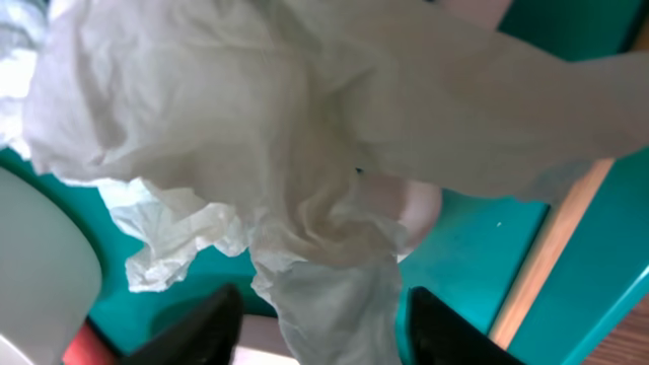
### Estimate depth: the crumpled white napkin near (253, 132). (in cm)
5.8 centimetres

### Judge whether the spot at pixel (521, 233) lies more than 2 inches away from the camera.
Yep

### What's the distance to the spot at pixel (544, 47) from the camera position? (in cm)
6.9 centimetres

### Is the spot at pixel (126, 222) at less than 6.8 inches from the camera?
Yep

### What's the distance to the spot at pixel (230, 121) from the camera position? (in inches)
2.3 inches

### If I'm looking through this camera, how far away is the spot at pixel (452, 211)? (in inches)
3.9 inches

